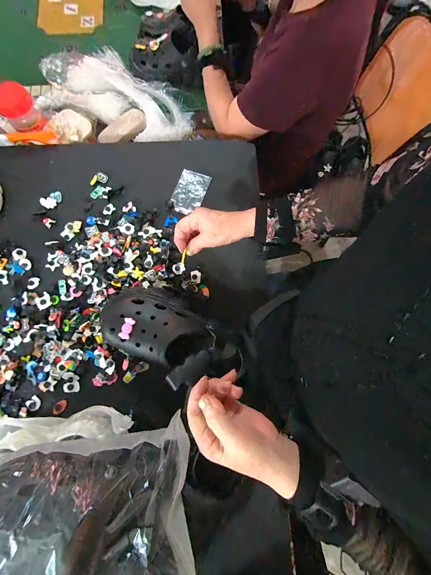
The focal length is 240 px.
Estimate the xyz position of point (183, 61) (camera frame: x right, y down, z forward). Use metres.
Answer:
(-0.094, -0.670, 0.706)

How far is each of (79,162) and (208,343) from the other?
20.98 inches

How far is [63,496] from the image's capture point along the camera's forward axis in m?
0.271

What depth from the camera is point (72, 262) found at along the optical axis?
1.684 feet

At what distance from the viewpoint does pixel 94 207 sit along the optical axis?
1.812ft

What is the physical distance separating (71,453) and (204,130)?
84.5 centimetres

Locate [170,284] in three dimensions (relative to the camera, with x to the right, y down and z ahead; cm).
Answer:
(-9.4, -0.6, 50.0)

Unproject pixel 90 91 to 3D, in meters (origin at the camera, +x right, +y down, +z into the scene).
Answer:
(-0.387, -0.607, 0.738)

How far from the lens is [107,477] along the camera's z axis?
0.293m

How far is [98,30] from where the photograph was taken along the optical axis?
85.3 cm

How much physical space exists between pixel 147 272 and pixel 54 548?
0.388 m

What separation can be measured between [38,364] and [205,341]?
0.344 m

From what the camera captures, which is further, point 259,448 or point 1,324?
point 1,324

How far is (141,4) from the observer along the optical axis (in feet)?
2.791

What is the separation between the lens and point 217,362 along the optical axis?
1.316ft

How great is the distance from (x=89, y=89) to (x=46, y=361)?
0.822m

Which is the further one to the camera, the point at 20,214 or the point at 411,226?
the point at 20,214

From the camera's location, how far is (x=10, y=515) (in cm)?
25.7

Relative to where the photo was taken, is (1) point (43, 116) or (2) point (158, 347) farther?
(1) point (43, 116)

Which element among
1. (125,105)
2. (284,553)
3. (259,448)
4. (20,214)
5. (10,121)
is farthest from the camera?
(125,105)

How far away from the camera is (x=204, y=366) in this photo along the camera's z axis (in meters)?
0.394

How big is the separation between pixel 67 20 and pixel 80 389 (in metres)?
1.229

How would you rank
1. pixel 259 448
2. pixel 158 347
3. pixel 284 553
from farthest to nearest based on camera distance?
1. pixel 284 553
2. pixel 158 347
3. pixel 259 448
